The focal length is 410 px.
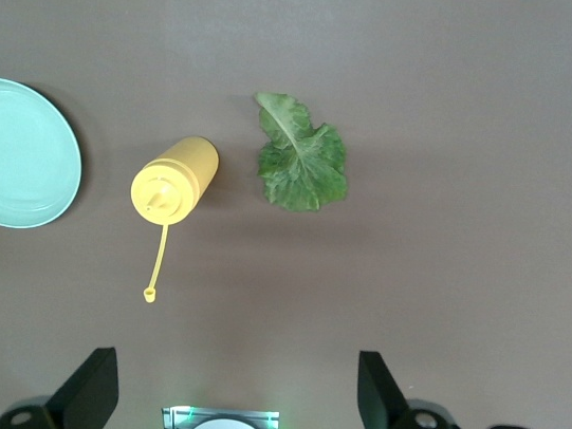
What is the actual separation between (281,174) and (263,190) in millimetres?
40

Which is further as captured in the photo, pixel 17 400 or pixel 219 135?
pixel 17 400

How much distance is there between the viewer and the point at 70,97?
51.8cm

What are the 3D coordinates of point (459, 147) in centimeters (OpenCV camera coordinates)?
(22.7, -8.8, 54.2)

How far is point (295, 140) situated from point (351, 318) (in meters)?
0.29

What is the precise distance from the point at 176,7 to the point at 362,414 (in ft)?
1.62

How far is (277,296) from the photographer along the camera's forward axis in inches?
24.30

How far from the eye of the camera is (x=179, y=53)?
501 millimetres

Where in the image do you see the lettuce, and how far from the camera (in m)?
[298, 156], 0.530 m

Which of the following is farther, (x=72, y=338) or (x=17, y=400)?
(x=17, y=400)

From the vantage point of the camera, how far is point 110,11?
19.04 inches

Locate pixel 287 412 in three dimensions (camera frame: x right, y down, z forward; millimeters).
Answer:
(1, 336, 694)

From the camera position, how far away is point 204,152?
49.2cm

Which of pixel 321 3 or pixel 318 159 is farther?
pixel 318 159

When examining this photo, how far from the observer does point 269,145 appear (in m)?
0.54

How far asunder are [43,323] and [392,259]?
552 millimetres

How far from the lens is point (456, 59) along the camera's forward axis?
50.5cm

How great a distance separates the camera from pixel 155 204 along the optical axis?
1.258ft
